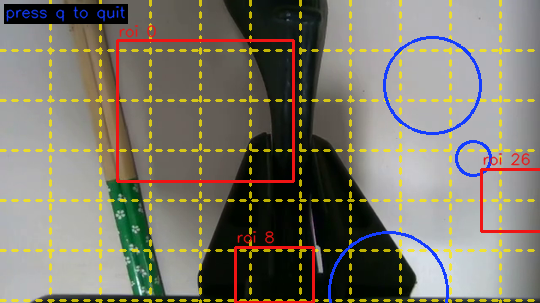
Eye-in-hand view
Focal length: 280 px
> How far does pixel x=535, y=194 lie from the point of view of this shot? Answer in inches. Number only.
5.7
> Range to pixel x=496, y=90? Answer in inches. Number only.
5.6
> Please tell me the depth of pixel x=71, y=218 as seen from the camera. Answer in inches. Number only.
5.9
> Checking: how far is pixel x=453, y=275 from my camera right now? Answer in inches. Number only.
6.1
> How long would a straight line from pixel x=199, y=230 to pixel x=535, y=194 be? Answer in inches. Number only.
7.2
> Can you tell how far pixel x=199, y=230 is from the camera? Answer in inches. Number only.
6.1
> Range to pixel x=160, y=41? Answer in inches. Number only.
5.5
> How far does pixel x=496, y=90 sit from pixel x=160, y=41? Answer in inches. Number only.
6.9
